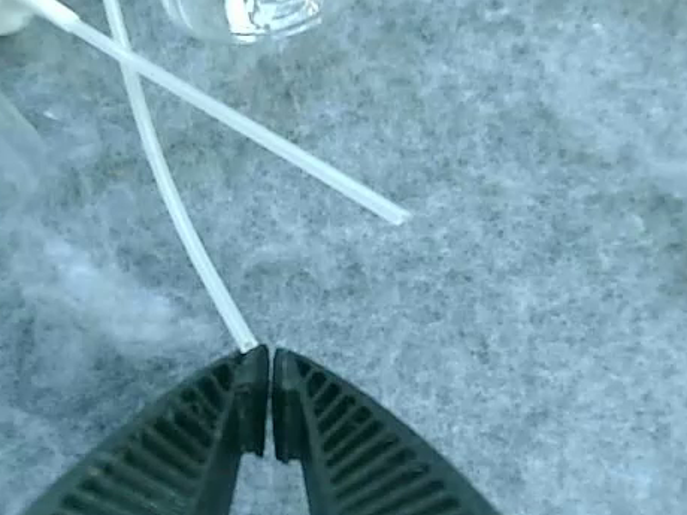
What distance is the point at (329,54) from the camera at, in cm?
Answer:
Approx. 14.8 centimeters
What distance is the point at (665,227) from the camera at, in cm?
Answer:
Approx. 14.5 centimeters
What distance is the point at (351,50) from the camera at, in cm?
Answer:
Approx. 14.8 centimeters
